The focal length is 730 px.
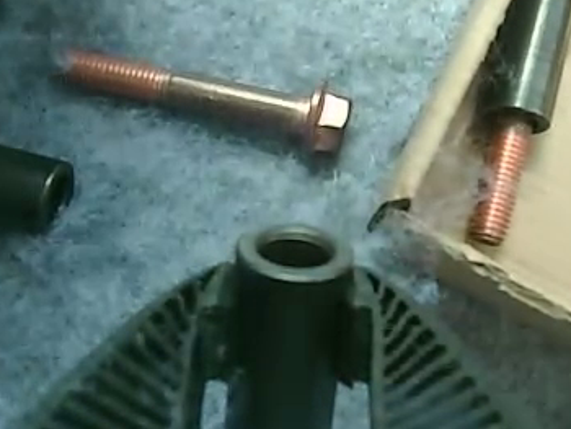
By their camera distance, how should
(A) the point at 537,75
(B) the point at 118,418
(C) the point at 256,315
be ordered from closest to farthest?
1. (B) the point at 118,418
2. (C) the point at 256,315
3. (A) the point at 537,75

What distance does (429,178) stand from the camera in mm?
186

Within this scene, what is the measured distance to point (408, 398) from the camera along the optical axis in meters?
0.097

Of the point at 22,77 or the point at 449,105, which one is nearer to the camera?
the point at 449,105

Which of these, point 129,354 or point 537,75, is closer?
point 129,354

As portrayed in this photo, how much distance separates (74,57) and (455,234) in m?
0.106

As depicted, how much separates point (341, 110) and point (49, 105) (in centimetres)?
7.5

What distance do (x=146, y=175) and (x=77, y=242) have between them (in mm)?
23

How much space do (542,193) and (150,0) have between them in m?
0.115

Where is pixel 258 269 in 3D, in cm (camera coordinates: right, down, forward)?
(-0.4, 0.9, 11.9)

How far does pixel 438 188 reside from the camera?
0.185 metres

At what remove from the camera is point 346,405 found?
0.178 m

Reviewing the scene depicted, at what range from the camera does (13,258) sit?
0.182 metres

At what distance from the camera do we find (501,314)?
0.592ft

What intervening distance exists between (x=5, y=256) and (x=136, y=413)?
10.1 centimetres

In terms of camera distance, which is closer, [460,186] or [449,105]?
[449,105]

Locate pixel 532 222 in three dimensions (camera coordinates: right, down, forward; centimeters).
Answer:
(6.3, 0.2, 18.6)

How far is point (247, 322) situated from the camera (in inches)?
4.80

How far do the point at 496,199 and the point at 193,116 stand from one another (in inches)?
3.12

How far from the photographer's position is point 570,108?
192 millimetres

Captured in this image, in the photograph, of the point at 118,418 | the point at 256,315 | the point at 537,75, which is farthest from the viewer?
the point at 537,75

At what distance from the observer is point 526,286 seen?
13.5cm

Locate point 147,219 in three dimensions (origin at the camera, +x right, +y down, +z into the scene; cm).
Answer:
(-3.4, 0.1, 18.5)
